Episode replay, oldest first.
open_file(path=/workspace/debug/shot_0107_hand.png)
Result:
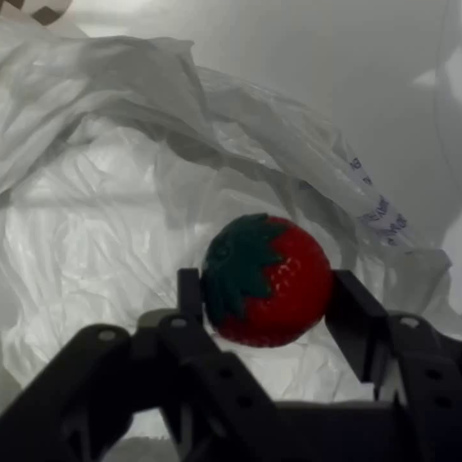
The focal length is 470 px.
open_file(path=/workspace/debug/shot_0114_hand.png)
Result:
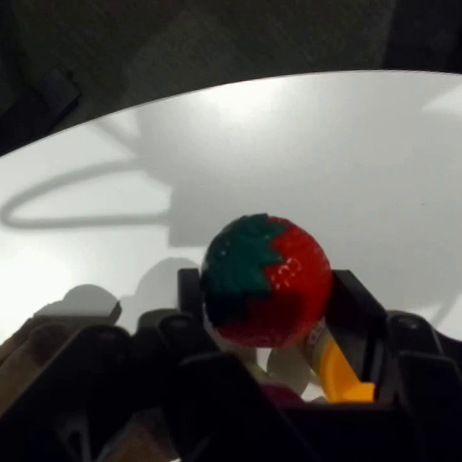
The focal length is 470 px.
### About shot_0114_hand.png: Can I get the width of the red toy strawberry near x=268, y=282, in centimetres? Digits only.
4.3

